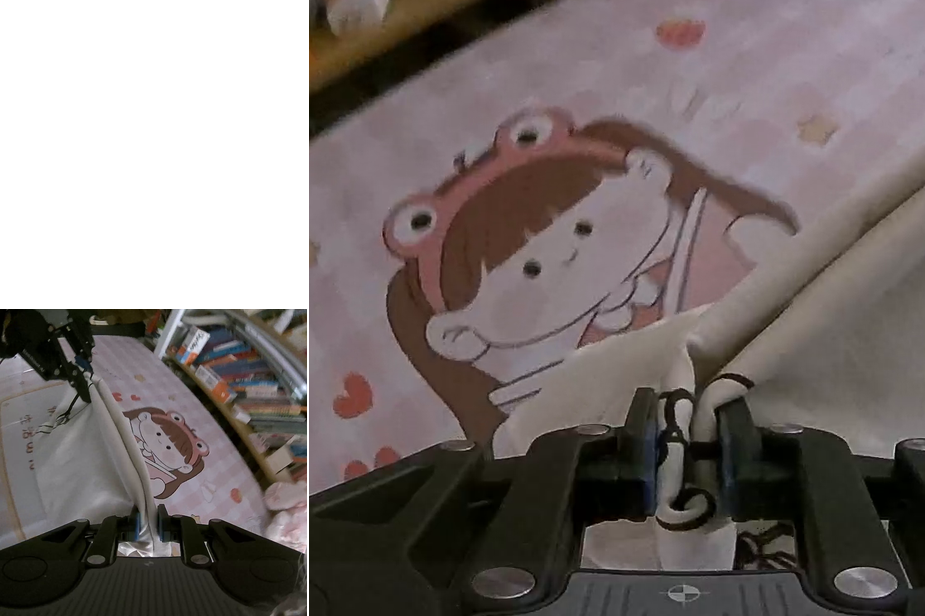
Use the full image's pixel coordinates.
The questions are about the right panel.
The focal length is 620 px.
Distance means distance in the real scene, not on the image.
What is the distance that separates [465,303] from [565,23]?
0.256 m

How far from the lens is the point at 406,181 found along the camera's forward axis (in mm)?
377

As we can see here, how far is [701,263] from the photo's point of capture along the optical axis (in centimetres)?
31.8

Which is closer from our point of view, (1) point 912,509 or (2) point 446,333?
(1) point 912,509

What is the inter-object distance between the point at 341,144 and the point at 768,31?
0.324m

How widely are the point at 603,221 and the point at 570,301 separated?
0.053m

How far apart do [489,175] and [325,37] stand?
0.209 m

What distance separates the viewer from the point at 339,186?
15.09 inches

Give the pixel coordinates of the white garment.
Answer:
(893, 344)

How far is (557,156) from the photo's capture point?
371 millimetres

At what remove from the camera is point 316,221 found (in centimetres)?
36.9

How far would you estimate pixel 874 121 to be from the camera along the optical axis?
35.8cm

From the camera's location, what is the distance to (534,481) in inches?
3.38

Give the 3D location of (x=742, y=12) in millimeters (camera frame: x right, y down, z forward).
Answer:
(94, -229, 435)

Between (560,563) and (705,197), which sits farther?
(705,197)

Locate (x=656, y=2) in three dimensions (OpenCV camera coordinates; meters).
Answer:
(0.027, -0.243, 0.453)

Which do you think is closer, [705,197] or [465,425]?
[465,425]

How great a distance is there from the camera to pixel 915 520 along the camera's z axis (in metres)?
0.074
